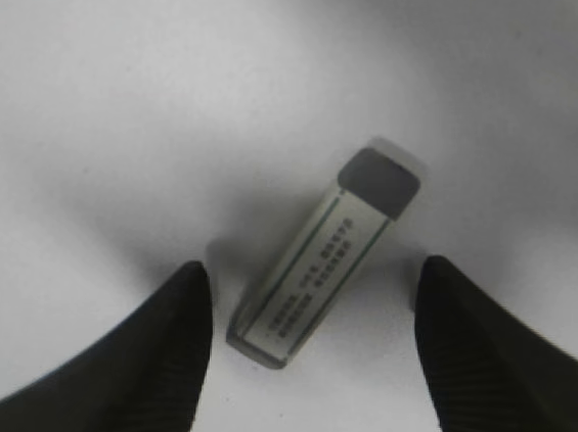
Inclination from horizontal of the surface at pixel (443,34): 0°
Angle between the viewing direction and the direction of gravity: 21°
